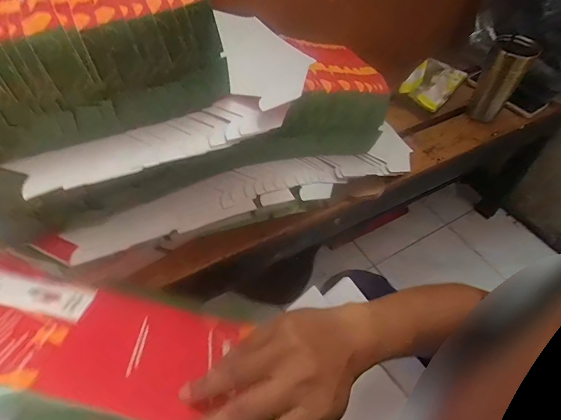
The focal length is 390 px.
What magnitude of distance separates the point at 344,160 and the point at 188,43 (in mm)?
334

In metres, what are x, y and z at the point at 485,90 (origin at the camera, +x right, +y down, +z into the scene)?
(0.372, -0.217, 0.707)

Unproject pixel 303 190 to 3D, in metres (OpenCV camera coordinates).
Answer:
(0.033, -0.029, 0.567)

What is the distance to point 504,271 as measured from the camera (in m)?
1.055

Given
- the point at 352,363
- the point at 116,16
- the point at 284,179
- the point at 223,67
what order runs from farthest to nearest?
the point at 284,179 > the point at 223,67 > the point at 116,16 > the point at 352,363

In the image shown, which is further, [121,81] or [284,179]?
[284,179]

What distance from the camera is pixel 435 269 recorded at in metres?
1.081

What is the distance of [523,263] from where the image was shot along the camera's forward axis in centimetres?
104.6

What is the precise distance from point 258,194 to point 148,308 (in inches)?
8.51

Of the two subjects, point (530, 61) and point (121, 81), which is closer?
point (121, 81)

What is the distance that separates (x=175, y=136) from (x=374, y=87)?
0.326m

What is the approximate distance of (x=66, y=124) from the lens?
0.377 meters

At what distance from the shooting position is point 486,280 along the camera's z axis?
105.6 cm

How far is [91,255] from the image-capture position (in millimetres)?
464

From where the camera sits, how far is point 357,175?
24.62 inches

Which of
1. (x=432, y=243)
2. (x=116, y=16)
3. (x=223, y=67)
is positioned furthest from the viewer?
(x=432, y=243)

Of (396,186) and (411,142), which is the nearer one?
(396,186)

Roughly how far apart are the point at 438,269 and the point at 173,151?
0.896 meters

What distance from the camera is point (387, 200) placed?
70.5cm

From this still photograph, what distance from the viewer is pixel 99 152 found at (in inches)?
15.81

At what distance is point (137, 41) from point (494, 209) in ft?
3.630

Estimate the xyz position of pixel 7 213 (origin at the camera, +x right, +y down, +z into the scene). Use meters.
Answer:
(-0.292, 0.003, 0.415)

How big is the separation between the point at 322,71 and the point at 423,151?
0.901 feet
